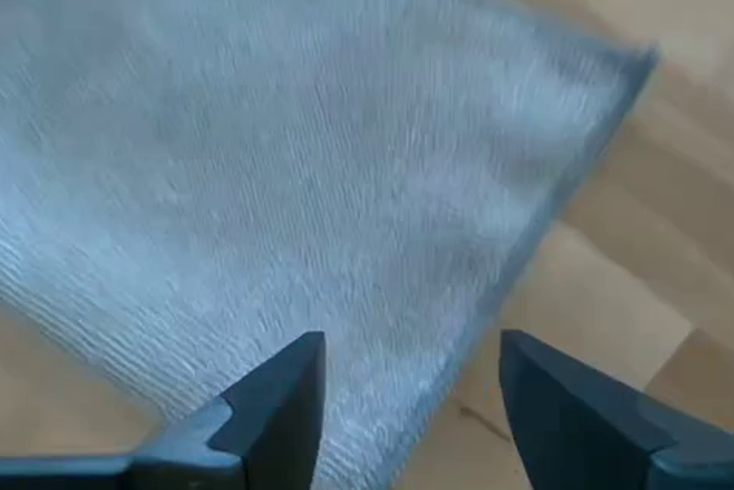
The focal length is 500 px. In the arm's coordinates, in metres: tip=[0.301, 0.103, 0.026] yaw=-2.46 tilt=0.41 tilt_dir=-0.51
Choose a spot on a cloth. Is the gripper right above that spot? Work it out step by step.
Cloth: pixel (218, 169)
Where the gripper would land: (429, 335)
Error right in the picture ≈ -0.064 m
Error up in the picture ≈ 0.050 m
Picture right, in the arm's axes = (cos(yaw), sin(yaw)) = (cos(-2.46), sin(-2.46)) = (-0.777, -0.630)
Picture up, in the arm's axes = (-sin(yaw), cos(yaw)) = (0.630, -0.777)
Move = error right × picture right + error up × picture up = -0.064 × (-0.777, -0.630) + 0.050 × (0.630, -0.777) = (0.081, 0.001) m
Goal = tip + move = (0.301, 0.103) + (0.081, 0.001) = (0.382, 0.104) m
Length of the move = √(0.081² + 0.001²) = 0.081 m
Lined up (within 0.02 m)? 0.081 ≥ 0.02, so no
